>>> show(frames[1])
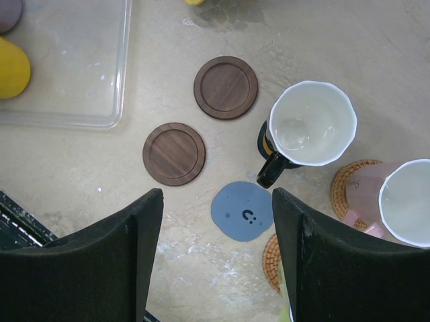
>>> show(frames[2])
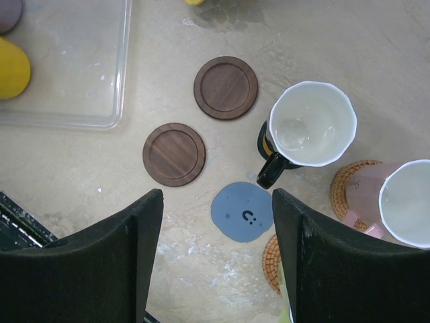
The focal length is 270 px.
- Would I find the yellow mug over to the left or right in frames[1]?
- left
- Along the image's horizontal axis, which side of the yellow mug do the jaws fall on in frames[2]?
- right
